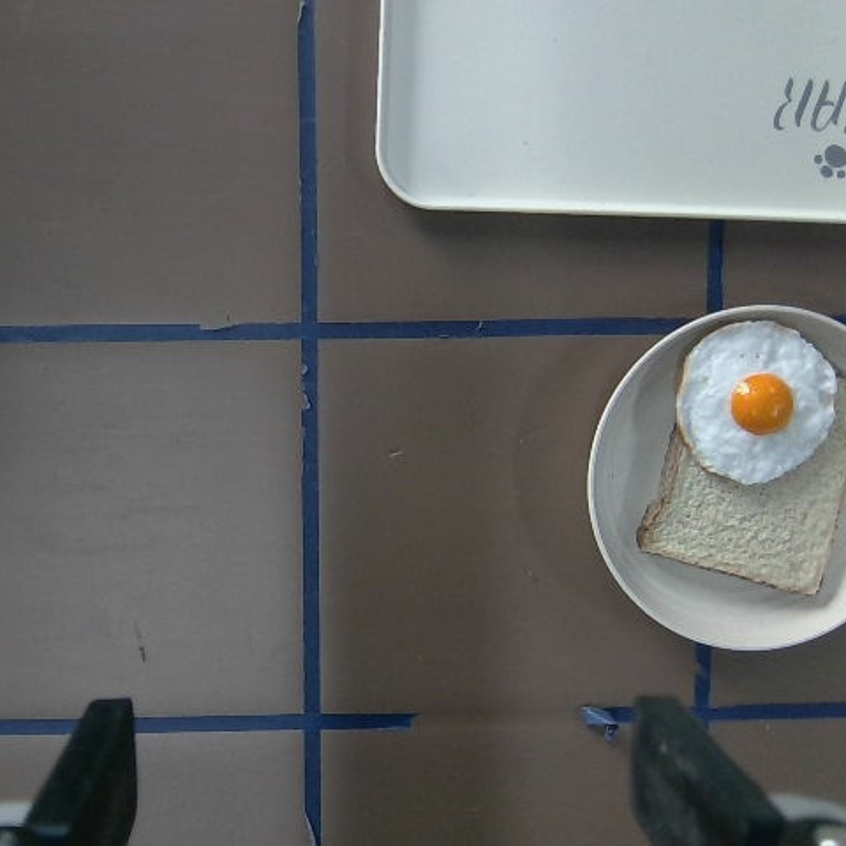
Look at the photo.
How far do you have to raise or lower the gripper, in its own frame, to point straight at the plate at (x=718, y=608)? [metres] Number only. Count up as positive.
-0.09
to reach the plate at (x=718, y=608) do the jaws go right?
yes
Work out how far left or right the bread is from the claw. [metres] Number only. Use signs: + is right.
+0.25
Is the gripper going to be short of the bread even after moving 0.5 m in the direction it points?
no
